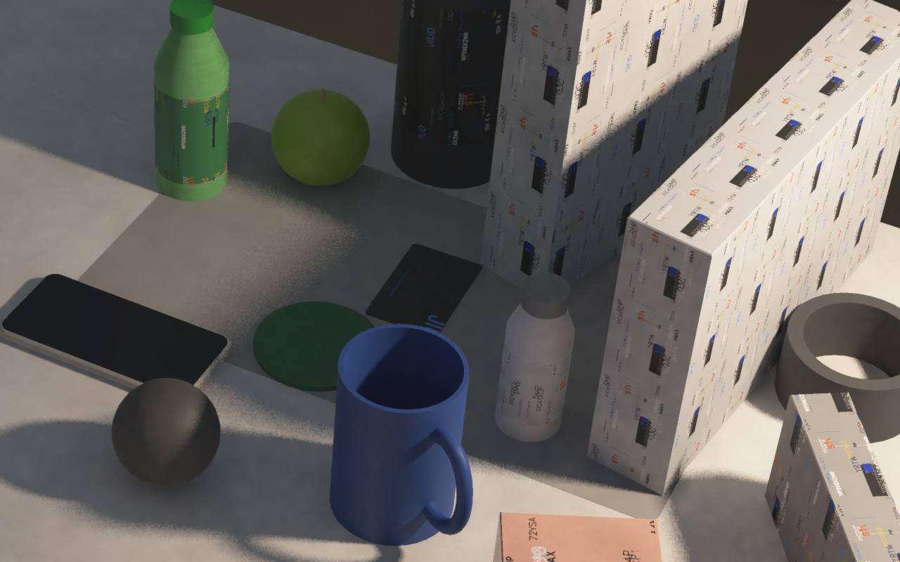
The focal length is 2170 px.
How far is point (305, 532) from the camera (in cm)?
132.3
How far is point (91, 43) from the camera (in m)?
1.701
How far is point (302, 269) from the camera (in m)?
1.512
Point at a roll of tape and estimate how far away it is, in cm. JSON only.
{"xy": [848, 336], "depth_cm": 147.8}
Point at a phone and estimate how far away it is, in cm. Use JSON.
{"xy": [112, 334], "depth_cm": 143.3}
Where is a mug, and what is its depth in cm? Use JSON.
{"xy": [397, 447], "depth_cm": 126.6}
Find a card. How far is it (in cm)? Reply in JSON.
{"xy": [424, 289], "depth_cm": 150.5}
